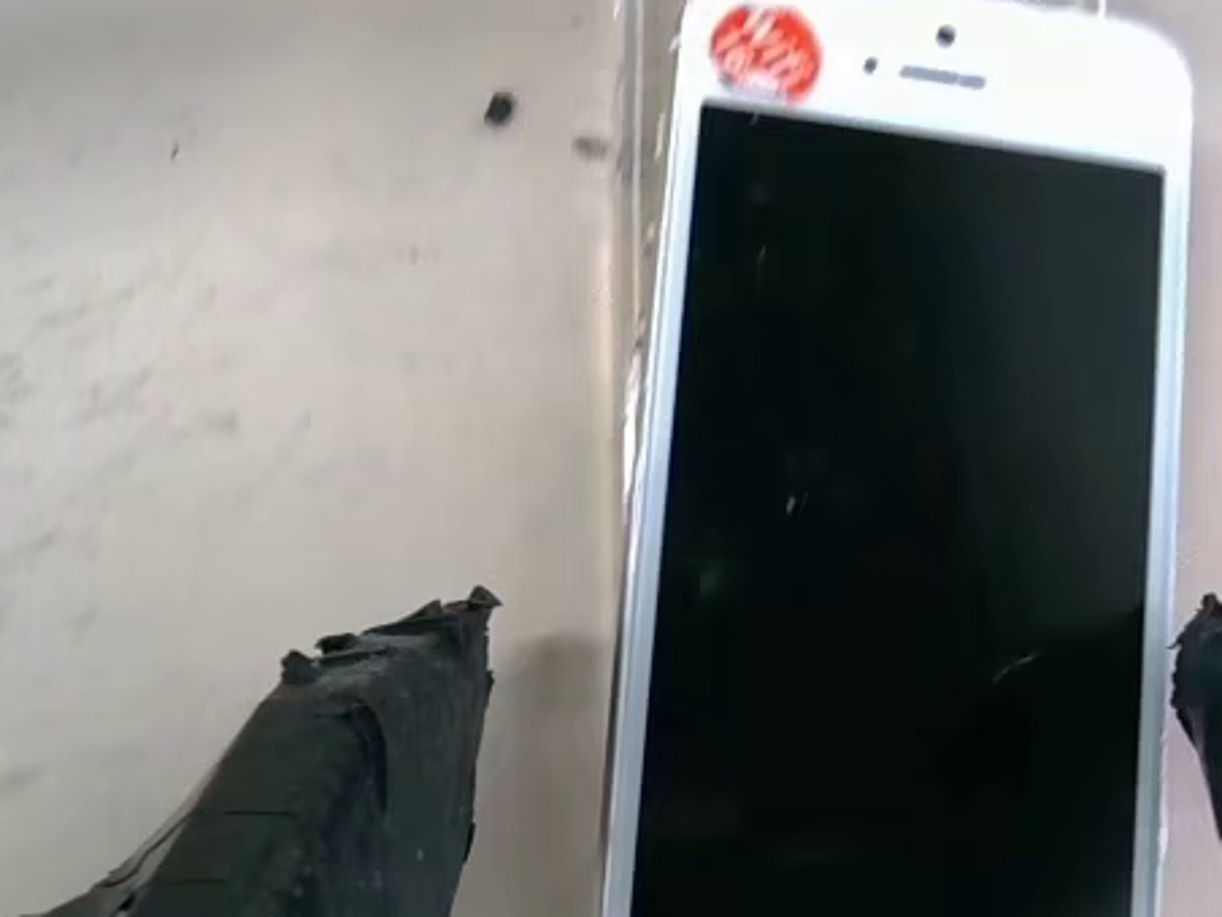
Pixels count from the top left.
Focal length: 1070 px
gripper aperture needed for the small red sticker in cm?
1.1 centimeters
Depth estimate for the white smartphone, please. Answer in cm.
10.5 centimeters
Distance, the white smartphone to the small red sticker in cm?
5.4 centimeters
